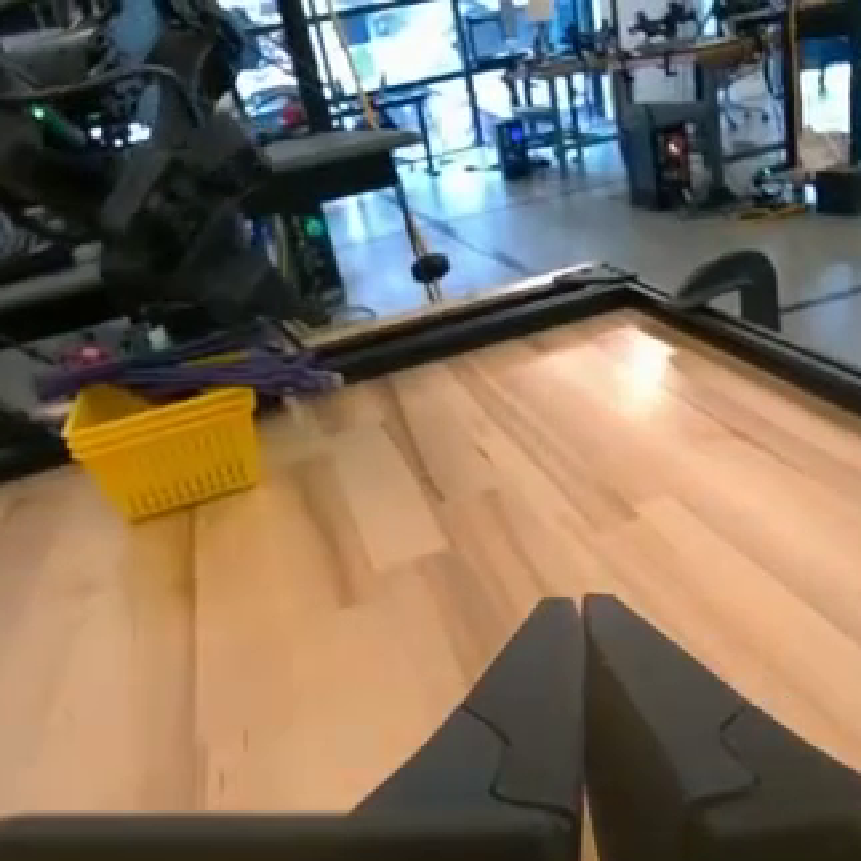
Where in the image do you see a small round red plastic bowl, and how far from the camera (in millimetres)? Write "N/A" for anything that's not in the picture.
N/A

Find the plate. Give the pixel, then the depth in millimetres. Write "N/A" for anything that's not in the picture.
N/A

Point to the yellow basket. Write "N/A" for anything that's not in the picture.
<169, 446>

